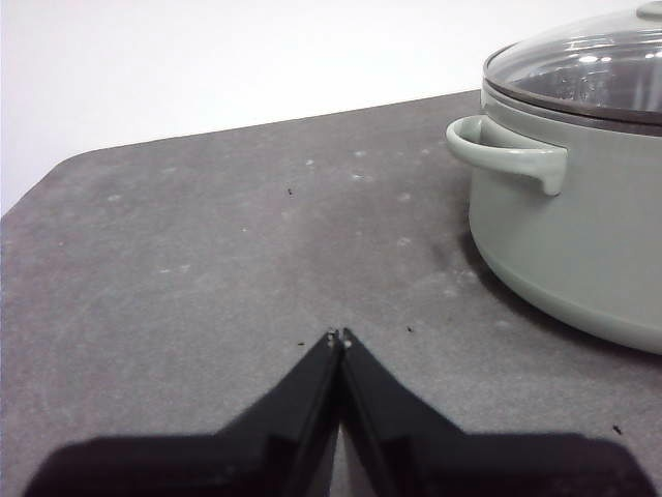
Work out how far the spot at <298, 291> is from the camera's viewpoint. (in m)
0.360
steamer visible? True or false?
true
